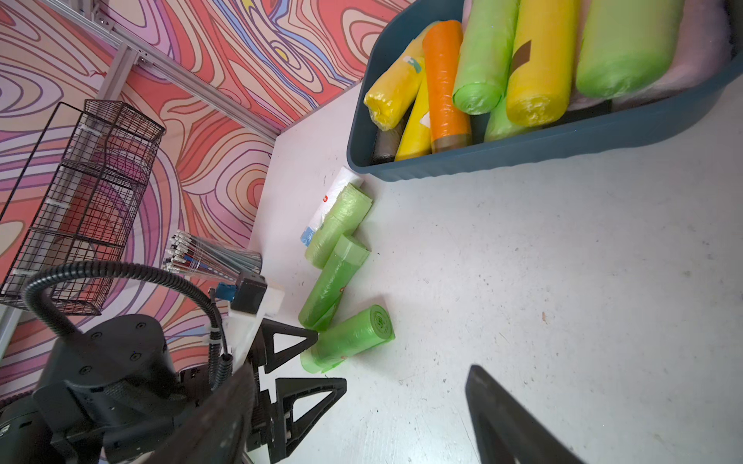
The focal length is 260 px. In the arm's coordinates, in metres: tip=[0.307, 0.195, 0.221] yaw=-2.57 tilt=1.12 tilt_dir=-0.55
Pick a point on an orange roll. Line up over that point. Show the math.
Orange roll: at (450, 121)
Going straight down, the gripper lands at: (517, 380)
Error right in the picture ≈ 0.008 m, after correcting for the viewing angle (in raw pixels, the point is left of the landing spot)
Error up in the picture ≈ 0.244 m
Picture right, in the arm's axes = (cos(yaw), sin(yaw)) = (cos(-2.57), sin(-2.57)) = (-0.841, -0.541)
Picture up, in the arm's axes = (-sin(yaw), cos(yaw)) = (0.541, -0.841)
Move = error right × picture right + error up × picture up = 0.008 × (-0.841, -0.541) + 0.244 × (0.541, -0.841) = (0.125, -0.210) m
New position = tip + move = (0.307, 0.195) + (0.125, -0.210) = (0.432, -0.015) m
Distance to move = √(0.125² + (-0.210)²) = 0.244 m
Already lined up (within 0.02 m)? 0.244 ≥ 0.02, so no
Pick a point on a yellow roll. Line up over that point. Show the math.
Yellow roll: at (538, 95)
Going straight down, the gripper lands at: (517, 380)
Error right in the picture ≈ 0.086 m
Error up in the picture ≈ 0.189 m
Picture right, in the arm's axes = (cos(yaw), sin(yaw)) = (cos(-2.57), sin(-2.57)) = (-0.841, -0.541)
Picture up, in the arm's axes = (-sin(yaw), cos(yaw)) = (0.541, -0.841)
Move = error right × picture right + error up × picture up = 0.086 × (-0.841, -0.541) + 0.189 × (0.541, -0.841) = (0.030, -0.205) m
New position = tip + move = (0.307, 0.195) + (0.030, -0.205) = (0.337, -0.010) m
Distance to move = √(0.030² + (-0.205)²) = 0.207 m
Already lined up (within 0.02 m)? 0.207 ≥ 0.02, so no
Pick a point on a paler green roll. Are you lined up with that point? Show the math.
Paler green roll: at (365, 331)
Going straight down, the gripper lands at: (517, 380)
Error right in the picture ≈ -0.150 m
Error up in the picture ≈ 0.049 m
Picture right, in the arm's axes = (cos(yaw), sin(yaw)) = (cos(-2.57), sin(-2.57)) = (-0.841, -0.541)
Picture up, in the arm's axes = (-sin(yaw), cos(yaw)) = (0.541, -0.841)
Move = error right × picture right + error up × picture up = -0.150 × (-0.841, -0.541) + 0.049 × (0.541, -0.841) = (0.153, 0.040) m
New position = tip + move = (0.307, 0.195) + (0.153, 0.040) = (0.460, 0.235) m
Distance to move = √(0.153² + 0.040²) = 0.158 m
Lined up (within 0.02 m)? 0.158 ≥ 0.02, so no
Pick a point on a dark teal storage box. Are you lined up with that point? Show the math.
Dark teal storage box: at (646, 124)
Going straight down, the gripper lands at: (517, 380)
Error right in the picture ≈ 0.133 m
Error up in the picture ≈ 0.145 m
Picture right, in the arm's axes = (cos(yaw), sin(yaw)) = (cos(-2.57), sin(-2.57)) = (-0.841, -0.541)
Picture up, in the arm's axes = (-sin(yaw), cos(yaw)) = (0.541, -0.841)
Move = error right × picture right + error up × picture up = 0.133 × (-0.841, -0.541) + 0.145 × (0.541, -0.841) = (-0.033, -0.194) m
New position = tip + move = (0.307, 0.195) + (-0.033, -0.194) = (0.274, 0.001) m
Distance to move = √((-0.033)² + (-0.194)²) = 0.197 m
Lined up (within 0.02 m)? 0.197 ≥ 0.02, so no
